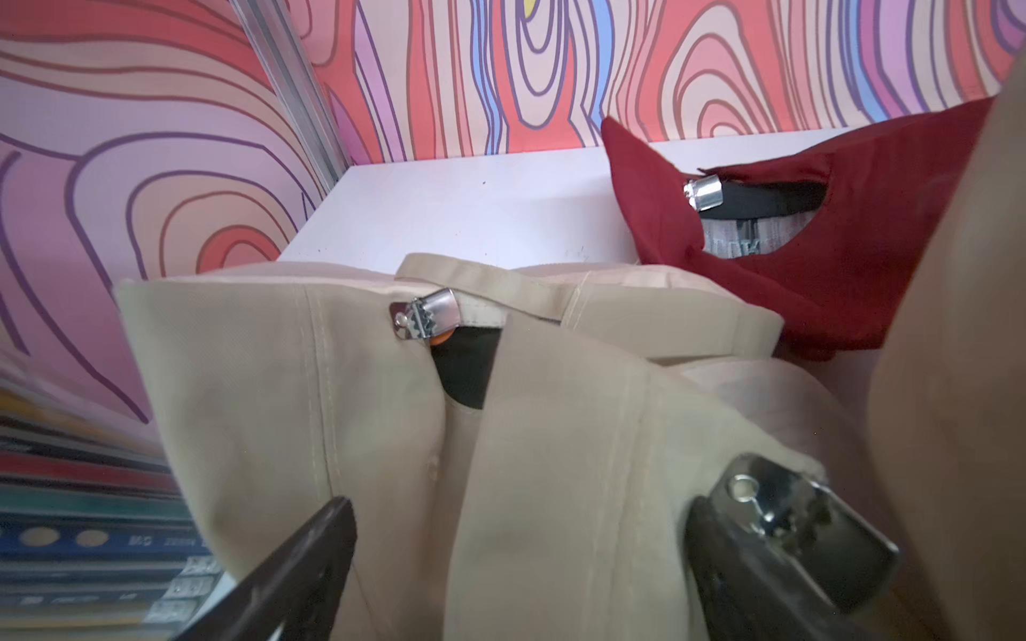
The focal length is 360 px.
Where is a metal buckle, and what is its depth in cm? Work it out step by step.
Position in the image: (425, 317)
Edges: (420, 297), (432, 337)
Apparent span = √((432 − 420)² + (337 − 297)²) = 42 px
Actual span ≈ 1.8 cm
Distance from the camera = focal length × actual span / apparent span = 360 × 1.8 / 42 = 15.4 cm
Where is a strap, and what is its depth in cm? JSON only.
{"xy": [514, 290], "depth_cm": 16.9}
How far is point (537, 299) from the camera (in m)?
0.164
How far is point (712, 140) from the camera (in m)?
0.379
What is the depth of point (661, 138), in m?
0.426
